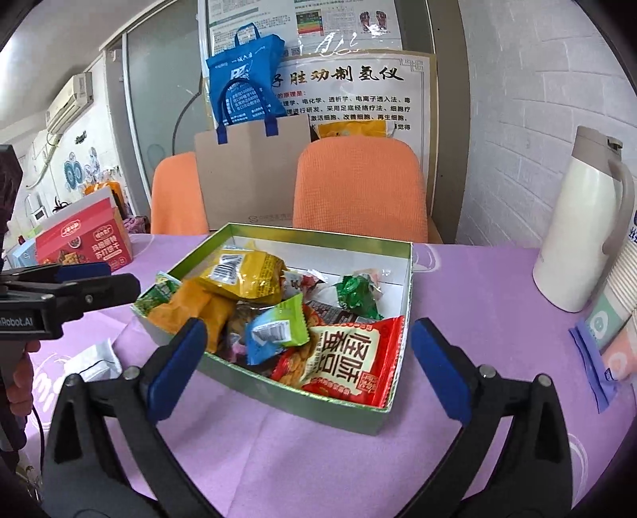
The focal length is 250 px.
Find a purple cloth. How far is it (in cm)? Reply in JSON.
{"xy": [242, 450], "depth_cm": 15.2}
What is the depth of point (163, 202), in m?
0.94
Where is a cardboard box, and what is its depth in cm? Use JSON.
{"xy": [333, 254], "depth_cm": 32.8}
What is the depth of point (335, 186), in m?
0.64
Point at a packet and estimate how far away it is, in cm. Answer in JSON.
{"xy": [237, 274], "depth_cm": 22.3}
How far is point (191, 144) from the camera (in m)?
1.06
